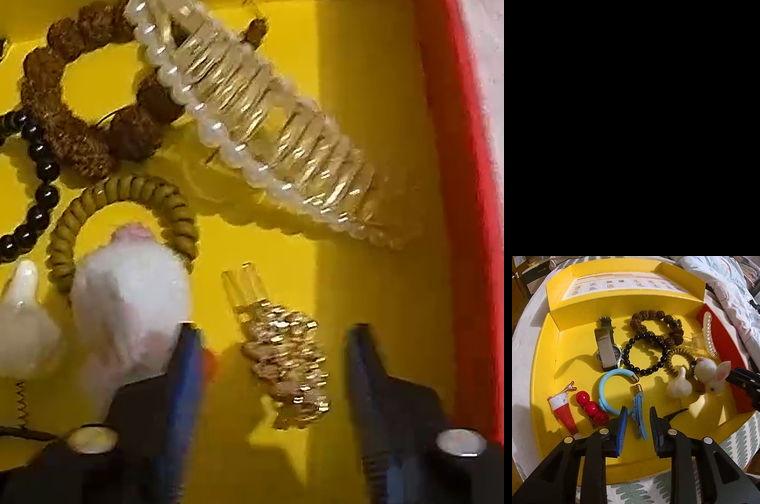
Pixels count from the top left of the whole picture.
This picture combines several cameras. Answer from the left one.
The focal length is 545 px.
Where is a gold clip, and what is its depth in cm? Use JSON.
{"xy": [288, 358], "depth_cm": 15.8}
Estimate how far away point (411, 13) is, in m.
0.219
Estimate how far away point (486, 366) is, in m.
0.114
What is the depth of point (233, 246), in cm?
18.2
